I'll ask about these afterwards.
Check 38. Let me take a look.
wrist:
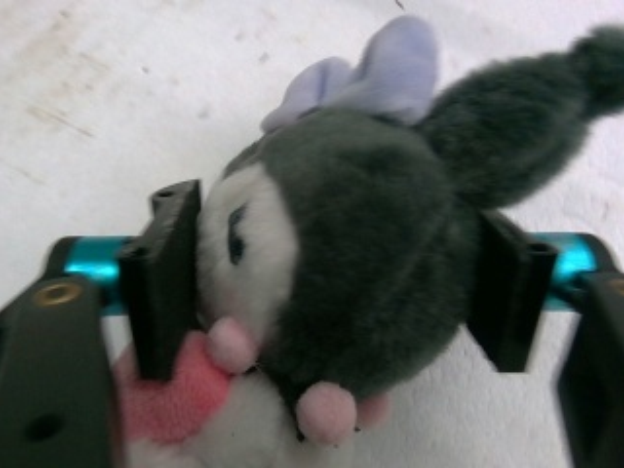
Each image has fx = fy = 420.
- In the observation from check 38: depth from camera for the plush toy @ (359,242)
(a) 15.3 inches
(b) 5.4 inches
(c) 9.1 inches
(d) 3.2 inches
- (d)
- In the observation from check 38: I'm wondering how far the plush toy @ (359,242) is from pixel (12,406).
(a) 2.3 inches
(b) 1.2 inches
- (a)
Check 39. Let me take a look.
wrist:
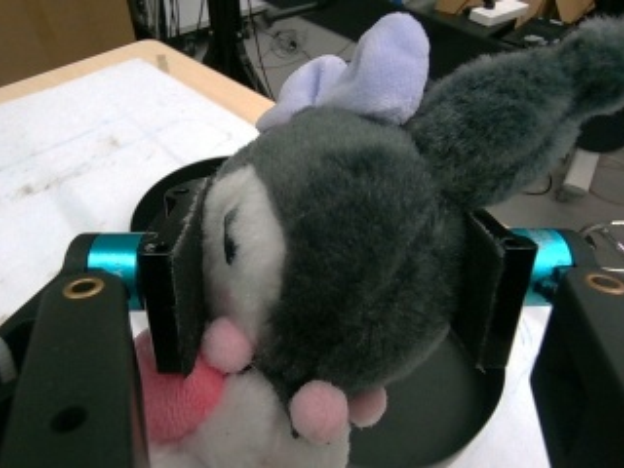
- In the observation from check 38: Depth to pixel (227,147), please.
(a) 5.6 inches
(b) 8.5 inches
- (a)
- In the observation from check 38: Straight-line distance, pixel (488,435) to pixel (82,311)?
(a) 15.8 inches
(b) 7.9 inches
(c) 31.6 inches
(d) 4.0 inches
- (d)
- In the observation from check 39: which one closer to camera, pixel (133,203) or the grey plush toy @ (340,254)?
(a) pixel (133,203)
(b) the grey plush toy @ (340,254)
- (b)
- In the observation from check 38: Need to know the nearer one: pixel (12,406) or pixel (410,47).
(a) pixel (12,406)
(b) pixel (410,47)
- (a)
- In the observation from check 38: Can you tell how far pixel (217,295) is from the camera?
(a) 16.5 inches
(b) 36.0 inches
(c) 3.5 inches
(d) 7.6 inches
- (c)
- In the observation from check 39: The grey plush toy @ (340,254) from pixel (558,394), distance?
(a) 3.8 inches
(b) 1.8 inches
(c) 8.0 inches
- (b)
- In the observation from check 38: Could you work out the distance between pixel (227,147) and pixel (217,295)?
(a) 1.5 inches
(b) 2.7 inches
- (b)
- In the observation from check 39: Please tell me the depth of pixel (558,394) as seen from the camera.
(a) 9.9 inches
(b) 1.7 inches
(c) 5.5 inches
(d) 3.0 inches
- (d)
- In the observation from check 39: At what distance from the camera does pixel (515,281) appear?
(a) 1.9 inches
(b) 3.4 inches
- (b)
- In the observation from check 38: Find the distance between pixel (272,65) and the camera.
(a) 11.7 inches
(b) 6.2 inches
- (b)
